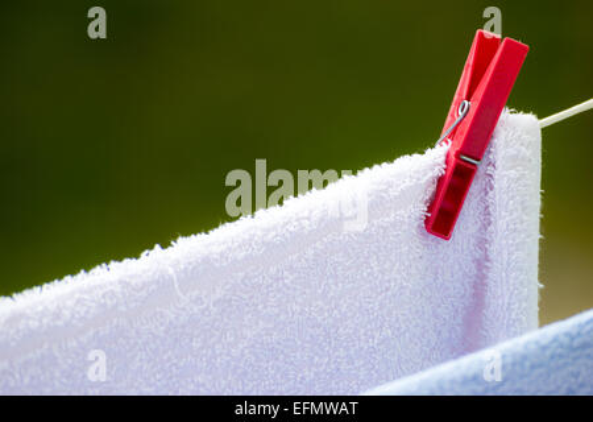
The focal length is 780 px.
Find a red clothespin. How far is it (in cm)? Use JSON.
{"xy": [472, 123], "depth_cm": 27.2}
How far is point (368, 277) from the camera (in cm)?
27.9
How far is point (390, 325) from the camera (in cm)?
28.4
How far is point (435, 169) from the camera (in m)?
0.28
